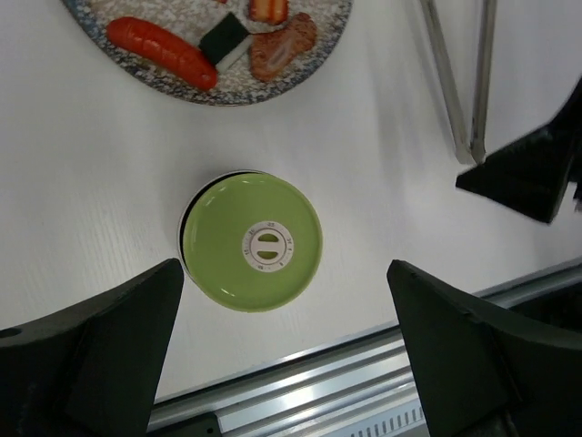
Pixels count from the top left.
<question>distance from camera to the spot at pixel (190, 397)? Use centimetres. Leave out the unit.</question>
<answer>37.6</answer>
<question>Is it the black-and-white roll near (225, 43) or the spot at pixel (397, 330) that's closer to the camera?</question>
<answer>black-and-white roll near (225, 43)</answer>
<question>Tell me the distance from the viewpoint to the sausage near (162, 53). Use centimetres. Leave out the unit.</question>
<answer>29.3</answer>
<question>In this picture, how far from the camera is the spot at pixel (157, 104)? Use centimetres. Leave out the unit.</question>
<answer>32.7</answer>
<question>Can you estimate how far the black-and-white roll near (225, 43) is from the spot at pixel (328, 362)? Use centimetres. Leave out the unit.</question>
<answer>34.9</answer>
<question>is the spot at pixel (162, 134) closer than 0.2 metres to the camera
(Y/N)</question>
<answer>N</answer>
